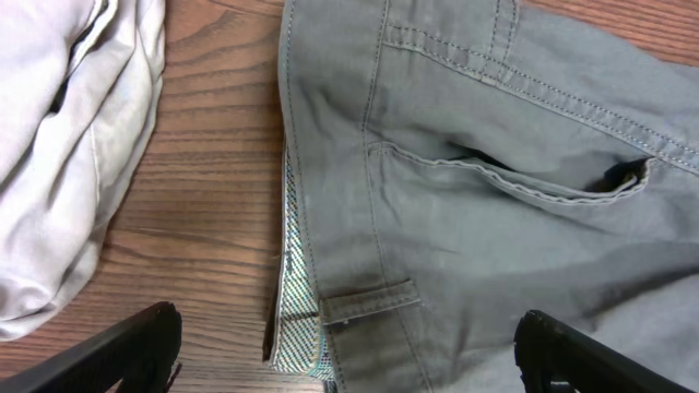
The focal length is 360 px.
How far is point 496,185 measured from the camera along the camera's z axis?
0.694ft

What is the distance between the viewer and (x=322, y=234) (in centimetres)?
19.0

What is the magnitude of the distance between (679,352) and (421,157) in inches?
9.00

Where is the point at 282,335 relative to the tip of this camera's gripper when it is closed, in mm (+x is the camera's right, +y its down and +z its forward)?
(-36, 40, 95)

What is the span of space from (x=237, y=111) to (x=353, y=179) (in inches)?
2.84

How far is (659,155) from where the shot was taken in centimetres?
22.7

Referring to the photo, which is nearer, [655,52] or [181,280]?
[181,280]

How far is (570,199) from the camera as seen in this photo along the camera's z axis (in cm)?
21.9

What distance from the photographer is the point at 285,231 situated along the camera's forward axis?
0.187 m

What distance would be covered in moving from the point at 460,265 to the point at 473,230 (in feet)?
0.074

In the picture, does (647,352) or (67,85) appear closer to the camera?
(67,85)

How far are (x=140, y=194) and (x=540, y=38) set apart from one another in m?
0.240

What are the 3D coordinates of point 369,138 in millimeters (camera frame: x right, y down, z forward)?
(10, -33, 199)

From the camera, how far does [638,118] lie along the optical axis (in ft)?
0.727

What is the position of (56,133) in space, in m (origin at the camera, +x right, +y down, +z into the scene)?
(-0.117, -0.025, 0.139)

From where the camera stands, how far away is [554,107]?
211 mm

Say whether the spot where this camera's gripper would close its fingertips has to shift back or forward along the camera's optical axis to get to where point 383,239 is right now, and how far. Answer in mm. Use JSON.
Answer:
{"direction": "forward", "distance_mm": 105}

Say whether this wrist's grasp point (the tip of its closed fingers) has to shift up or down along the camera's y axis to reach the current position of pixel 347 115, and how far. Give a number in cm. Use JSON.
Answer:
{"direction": "up", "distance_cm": 7.9}

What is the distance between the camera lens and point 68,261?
0.494ft

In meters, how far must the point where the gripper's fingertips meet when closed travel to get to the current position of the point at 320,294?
0.099

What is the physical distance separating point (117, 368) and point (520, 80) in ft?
0.734

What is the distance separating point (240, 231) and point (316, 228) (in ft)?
0.139

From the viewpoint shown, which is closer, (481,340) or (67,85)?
(67,85)

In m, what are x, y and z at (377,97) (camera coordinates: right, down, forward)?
(0.014, -0.054, 0.192)

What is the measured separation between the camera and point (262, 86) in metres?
0.191

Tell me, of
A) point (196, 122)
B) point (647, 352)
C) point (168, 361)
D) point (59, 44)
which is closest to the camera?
point (168, 361)

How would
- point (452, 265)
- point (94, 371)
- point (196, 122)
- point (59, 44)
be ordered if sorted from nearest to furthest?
point (94, 371) < point (59, 44) < point (196, 122) < point (452, 265)
